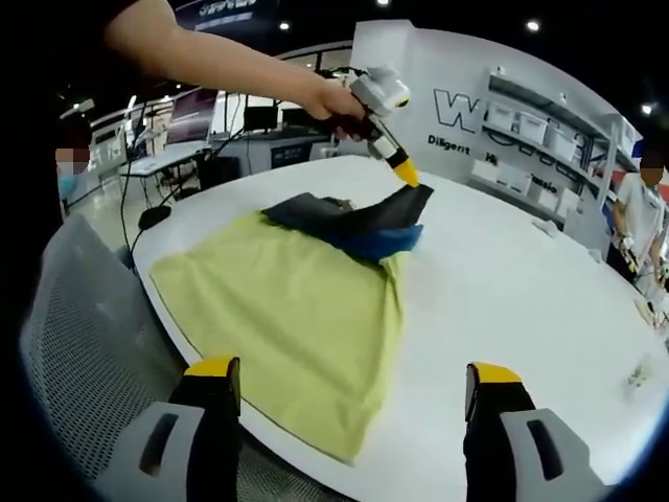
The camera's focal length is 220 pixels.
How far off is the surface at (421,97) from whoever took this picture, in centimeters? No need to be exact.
201cm

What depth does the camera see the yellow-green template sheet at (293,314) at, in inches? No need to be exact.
9in

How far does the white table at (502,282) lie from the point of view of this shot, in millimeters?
318mm

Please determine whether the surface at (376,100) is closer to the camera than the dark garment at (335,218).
yes

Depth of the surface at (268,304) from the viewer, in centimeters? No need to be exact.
24cm

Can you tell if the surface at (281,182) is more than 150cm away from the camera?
no

